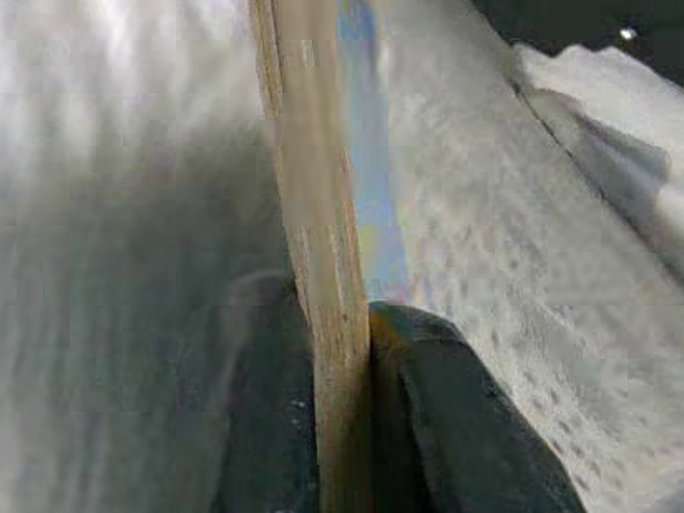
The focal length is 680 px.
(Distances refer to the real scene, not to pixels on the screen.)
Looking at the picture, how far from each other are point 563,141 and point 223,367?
883 millimetres

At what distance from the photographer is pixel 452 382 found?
7.0 cm

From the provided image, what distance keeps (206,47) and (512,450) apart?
0.27 metres

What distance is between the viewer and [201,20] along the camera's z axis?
31.0 centimetres

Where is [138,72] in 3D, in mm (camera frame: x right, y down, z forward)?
(-77, -70, 250)

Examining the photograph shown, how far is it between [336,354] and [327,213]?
0.02 meters

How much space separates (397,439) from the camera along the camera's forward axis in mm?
69

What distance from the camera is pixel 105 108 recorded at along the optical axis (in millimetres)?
227

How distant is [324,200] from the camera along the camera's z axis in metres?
0.08

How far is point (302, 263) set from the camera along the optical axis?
0.08 m

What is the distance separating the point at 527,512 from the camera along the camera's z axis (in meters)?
0.06

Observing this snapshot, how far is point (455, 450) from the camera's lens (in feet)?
0.21

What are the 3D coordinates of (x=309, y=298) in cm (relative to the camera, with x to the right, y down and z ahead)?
(-0.4, 0.5, 7.8)

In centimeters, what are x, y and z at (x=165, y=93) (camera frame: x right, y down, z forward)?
(-6.9, -6.3, 25.6)

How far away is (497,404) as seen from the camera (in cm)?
7.1
